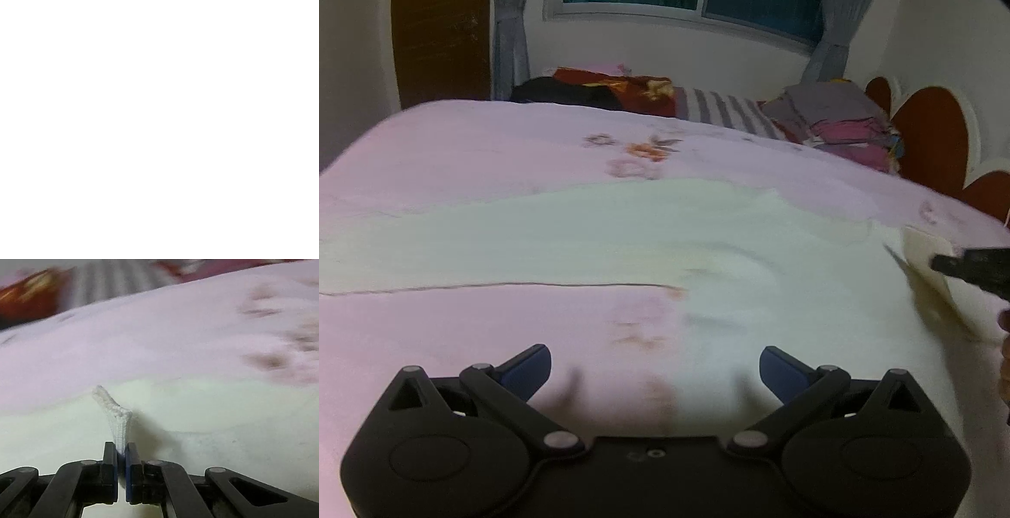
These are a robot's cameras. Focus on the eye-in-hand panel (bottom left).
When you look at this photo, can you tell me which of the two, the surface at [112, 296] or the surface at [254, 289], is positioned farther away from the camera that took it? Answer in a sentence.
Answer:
The surface at [112, 296] is the more distant one.
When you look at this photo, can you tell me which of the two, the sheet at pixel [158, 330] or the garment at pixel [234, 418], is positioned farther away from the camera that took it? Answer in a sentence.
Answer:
The sheet is the more distant one.
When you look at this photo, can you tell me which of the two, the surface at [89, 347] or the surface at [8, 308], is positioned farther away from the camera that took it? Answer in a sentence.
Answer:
The surface at [8, 308] is the more distant one.
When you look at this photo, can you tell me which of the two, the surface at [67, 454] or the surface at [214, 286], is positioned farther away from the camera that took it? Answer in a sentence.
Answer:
The surface at [214, 286] is the more distant one.
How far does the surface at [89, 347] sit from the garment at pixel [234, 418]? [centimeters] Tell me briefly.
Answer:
20 centimetres
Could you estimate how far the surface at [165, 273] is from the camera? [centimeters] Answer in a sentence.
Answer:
The surface at [165, 273] sits about 115 centimetres away.
